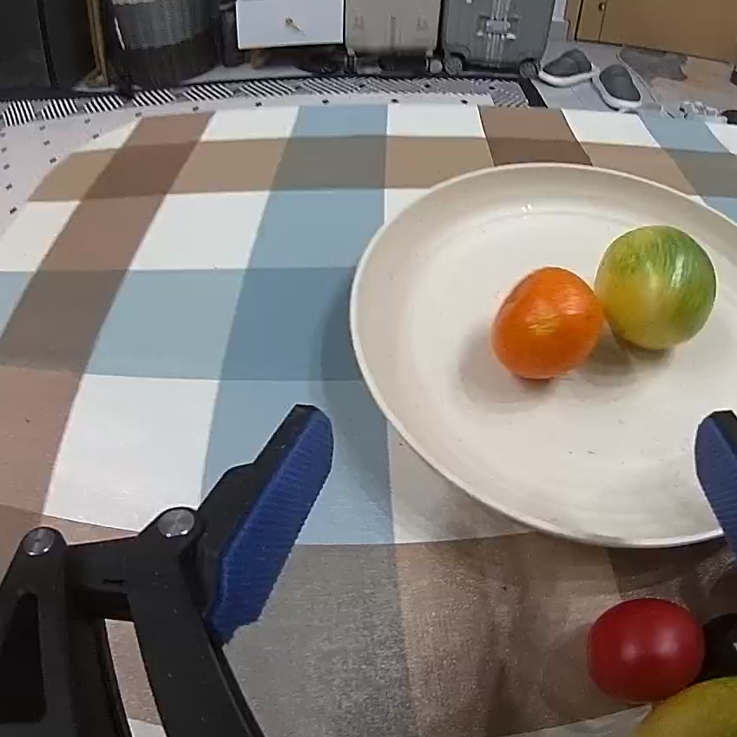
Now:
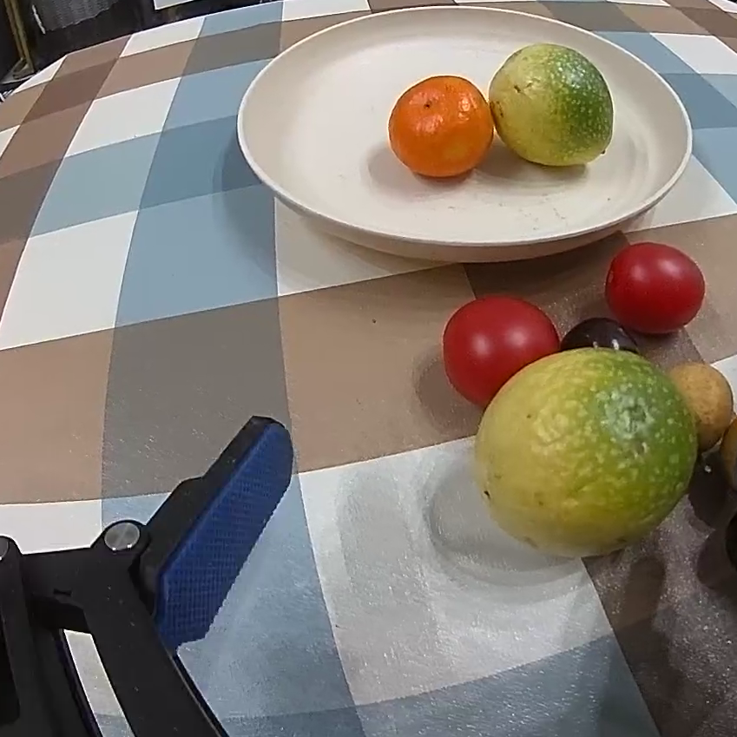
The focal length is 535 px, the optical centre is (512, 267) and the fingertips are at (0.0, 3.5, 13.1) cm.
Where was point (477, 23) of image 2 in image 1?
[594, 186]
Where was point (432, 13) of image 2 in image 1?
[549, 171]
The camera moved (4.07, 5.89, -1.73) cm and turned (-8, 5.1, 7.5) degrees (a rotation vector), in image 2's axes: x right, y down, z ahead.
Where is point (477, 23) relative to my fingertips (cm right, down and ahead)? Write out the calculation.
Same point in image 1: (594, 186)
Lens distortion: too large to triangulate
Depth by eye: about 28.8 cm
Right of the camera: about -2.0 cm
Down from the camera: about -14.2 cm
From the fingertips = (right, down, depth) - fingertips = (-2.0, -14.2, 28.8) - (0.0, 3.5, 13.1) = (-2.0, -17.7, 15.7) cm
Would closing now pinch that exact spot? no
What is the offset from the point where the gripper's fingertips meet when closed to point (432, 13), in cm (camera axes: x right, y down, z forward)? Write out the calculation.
Same point in image 1: (549, 171)
Lens distortion: too large to triangulate
Depth by eye: about 28.2 cm
Right of the camera: about -4.6 cm
Down from the camera: about -14.7 cm
From the fingertips = (right, down, depth) - fingertips = (-4.6, -14.7, 28.2) - (0.0, 3.5, 13.1) = (-4.6, -18.2, 15.1) cm
Would closing now pinch that exact spot? no
